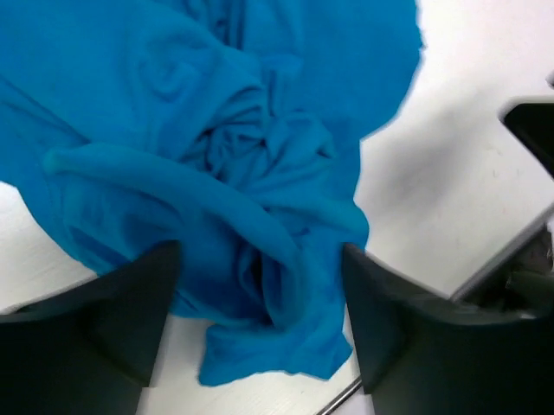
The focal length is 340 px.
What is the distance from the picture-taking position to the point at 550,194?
471mm

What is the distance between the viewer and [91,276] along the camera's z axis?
0.214 meters

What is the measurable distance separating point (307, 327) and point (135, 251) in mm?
169

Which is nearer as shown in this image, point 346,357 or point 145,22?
point 145,22

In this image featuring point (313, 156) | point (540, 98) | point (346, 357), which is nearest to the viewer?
point (313, 156)

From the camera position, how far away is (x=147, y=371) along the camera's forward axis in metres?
0.113

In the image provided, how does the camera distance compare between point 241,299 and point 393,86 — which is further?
point 393,86

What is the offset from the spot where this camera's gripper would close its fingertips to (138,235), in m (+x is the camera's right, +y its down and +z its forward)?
(-0.054, -0.005, 0.004)

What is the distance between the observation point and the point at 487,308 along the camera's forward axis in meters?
0.428

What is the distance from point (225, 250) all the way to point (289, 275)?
1.36 inches

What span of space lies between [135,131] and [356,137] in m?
0.162

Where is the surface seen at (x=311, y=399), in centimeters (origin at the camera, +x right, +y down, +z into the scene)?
(3.9, 18.2, 32.5)

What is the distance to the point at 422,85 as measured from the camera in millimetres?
321

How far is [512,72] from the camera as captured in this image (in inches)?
15.07

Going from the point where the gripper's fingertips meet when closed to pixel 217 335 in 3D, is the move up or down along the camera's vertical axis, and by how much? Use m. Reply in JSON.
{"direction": "down", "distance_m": 0.073}

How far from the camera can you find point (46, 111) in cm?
15.7

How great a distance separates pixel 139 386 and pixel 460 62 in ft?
1.276

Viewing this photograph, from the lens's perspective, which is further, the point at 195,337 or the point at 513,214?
the point at 513,214

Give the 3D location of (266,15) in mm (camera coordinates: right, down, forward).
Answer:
(-3, -115, 199)

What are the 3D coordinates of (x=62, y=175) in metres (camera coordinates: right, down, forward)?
(-0.100, -0.017, 0.163)

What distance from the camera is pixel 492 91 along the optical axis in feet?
1.221

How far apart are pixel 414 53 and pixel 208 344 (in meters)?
0.264

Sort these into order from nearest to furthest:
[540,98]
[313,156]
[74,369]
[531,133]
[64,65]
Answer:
[74,369]
[64,65]
[531,133]
[313,156]
[540,98]

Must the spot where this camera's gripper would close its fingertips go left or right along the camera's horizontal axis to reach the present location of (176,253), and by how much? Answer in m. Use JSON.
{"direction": "left", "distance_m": 0.035}

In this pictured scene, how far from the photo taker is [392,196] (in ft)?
1.076

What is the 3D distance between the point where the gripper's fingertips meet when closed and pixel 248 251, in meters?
0.019

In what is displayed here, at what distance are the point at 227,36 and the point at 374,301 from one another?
0.575 ft
